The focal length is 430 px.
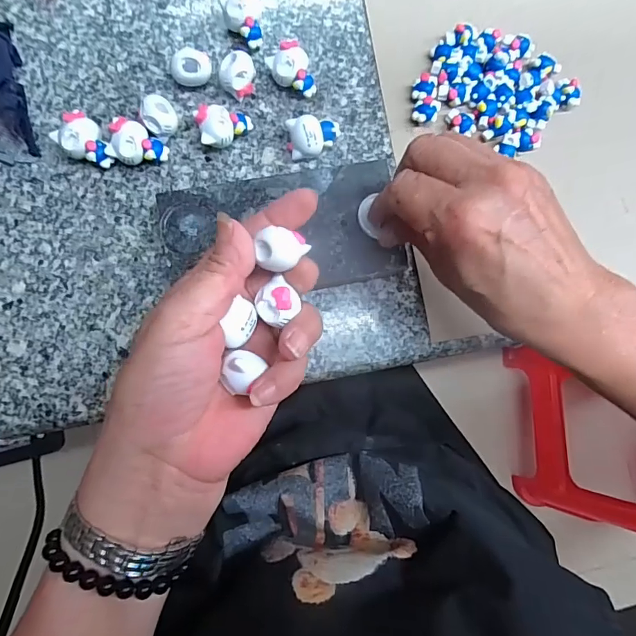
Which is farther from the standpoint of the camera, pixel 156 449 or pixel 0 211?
pixel 0 211

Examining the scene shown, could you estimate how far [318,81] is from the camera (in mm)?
303

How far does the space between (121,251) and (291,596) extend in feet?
0.736

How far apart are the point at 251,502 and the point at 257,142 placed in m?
0.243

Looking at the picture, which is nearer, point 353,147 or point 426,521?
point 426,521

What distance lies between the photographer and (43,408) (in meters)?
0.260

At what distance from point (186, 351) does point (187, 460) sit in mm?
48

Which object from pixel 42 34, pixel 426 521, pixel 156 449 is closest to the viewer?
pixel 156 449

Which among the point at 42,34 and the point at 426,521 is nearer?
the point at 426,521

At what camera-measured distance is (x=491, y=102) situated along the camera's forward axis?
30.2 centimetres

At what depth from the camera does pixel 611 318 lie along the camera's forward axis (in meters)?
0.204

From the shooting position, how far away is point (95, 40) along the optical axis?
289mm

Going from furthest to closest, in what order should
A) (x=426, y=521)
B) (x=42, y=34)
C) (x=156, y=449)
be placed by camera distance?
(x=42, y=34) → (x=426, y=521) → (x=156, y=449)

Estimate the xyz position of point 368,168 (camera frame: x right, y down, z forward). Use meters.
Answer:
(0.033, -0.097, 0.279)

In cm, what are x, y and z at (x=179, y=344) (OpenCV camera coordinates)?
(-5.8, 1.1, 18.0)

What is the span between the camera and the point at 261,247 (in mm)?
207

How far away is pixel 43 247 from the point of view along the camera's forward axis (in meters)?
0.270

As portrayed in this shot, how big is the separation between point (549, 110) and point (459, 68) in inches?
2.76

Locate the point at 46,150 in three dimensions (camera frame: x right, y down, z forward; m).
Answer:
(-0.175, -0.107, 0.277)

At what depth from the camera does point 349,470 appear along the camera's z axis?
304 mm

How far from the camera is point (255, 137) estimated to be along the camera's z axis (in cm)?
29.4

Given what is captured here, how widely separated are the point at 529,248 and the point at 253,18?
236 mm

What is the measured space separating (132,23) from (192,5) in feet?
0.141
